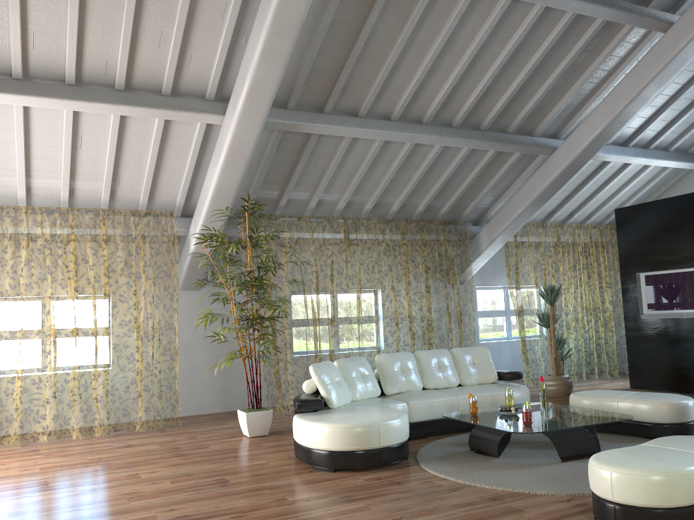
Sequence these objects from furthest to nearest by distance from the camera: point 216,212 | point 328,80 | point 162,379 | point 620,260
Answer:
point 162,379 → point 620,260 → point 216,212 → point 328,80

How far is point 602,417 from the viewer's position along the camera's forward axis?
5.02 meters

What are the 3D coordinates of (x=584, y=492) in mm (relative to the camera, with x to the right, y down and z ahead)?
(1506, 1479, 3988)

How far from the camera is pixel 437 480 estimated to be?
14.8 feet

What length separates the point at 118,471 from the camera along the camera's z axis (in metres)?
5.22

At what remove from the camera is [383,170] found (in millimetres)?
8091

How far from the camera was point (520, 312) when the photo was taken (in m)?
19.9

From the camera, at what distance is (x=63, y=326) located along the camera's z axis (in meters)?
13.4

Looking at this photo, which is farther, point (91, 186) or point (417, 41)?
point (91, 186)

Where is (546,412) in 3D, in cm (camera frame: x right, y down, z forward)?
(171, 131, 538)

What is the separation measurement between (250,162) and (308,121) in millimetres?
1050

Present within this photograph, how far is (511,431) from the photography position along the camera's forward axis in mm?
4603

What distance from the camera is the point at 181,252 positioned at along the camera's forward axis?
8.40 metres

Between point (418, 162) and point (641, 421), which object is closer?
point (641, 421)

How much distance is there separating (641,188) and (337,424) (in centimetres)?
757

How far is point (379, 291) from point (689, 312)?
6430 millimetres

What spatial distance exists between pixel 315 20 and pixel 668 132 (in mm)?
5712

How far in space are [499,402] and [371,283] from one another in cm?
665

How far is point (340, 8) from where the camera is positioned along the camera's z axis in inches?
227

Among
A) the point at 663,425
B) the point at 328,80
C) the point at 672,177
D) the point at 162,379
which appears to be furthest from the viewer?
the point at 162,379

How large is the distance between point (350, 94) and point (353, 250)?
24.2ft

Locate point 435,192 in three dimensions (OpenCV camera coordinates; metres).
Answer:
(1.23, -0.94, 8.71)
